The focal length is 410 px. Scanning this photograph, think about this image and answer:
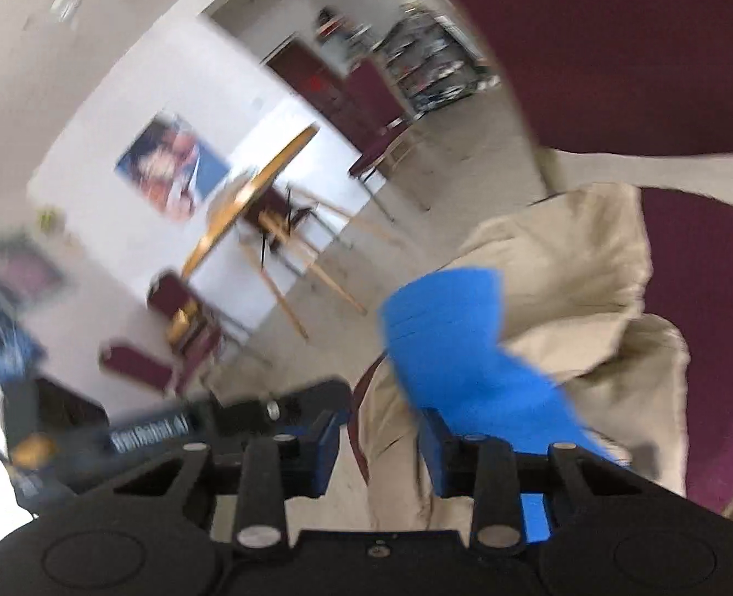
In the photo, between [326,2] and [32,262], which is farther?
[326,2]

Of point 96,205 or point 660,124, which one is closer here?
point 660,124

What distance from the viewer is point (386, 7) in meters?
3.532

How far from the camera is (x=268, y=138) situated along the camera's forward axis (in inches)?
123.62

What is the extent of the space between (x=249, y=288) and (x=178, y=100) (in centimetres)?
172.4

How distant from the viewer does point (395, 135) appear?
2256mm

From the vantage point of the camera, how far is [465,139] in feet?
8.801

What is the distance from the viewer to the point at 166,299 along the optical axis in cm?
286.7

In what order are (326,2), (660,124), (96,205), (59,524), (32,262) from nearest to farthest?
(59,524) < (660,124) < (32,262) < (96,205) < (326,2)

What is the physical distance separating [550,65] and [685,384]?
0.322m

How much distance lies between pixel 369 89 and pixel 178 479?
265.9cm

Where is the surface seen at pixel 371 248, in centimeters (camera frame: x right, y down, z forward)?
(3.4, -31.5, 259.8)

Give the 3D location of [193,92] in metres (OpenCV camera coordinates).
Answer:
(-1.434, -1.719, 2.866)

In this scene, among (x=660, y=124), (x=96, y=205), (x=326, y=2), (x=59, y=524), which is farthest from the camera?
(x=326, y=2)

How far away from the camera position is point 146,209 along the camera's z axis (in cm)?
295.7

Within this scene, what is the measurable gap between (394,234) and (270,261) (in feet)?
3.682

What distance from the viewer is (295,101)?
3.147 meters

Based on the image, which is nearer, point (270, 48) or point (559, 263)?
point (559, 263)

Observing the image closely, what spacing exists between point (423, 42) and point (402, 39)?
0.924 feet

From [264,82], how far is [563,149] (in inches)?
129.29

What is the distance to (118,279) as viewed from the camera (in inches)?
117.77

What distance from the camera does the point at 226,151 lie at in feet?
10.032

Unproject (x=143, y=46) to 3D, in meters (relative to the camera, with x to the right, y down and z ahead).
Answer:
(-1.921, -2.178, 2.633)
